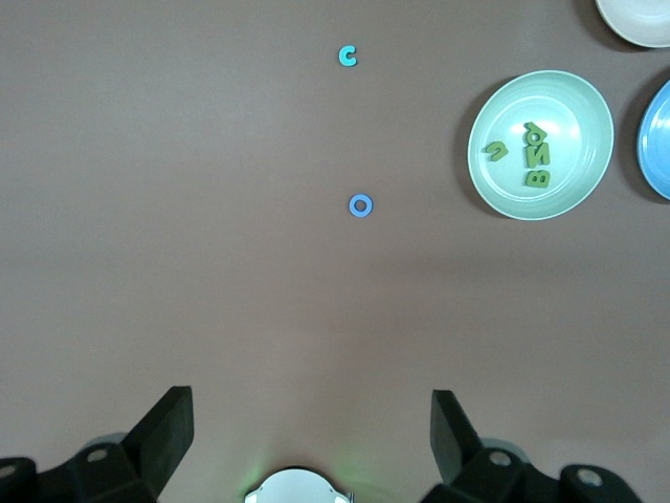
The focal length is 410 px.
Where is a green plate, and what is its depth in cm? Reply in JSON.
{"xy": [540, 144], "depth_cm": 56.7}
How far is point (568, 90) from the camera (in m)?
0.541
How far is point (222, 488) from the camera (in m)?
0.733
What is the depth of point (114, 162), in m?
0.582
